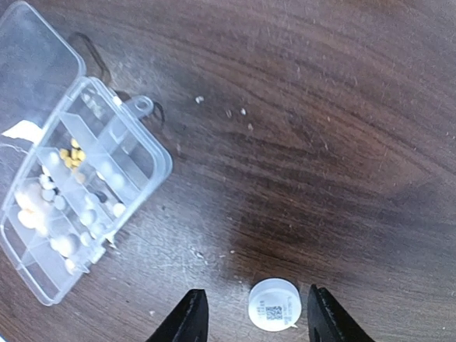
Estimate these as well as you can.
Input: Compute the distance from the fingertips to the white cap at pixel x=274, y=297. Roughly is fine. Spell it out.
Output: two centimetres
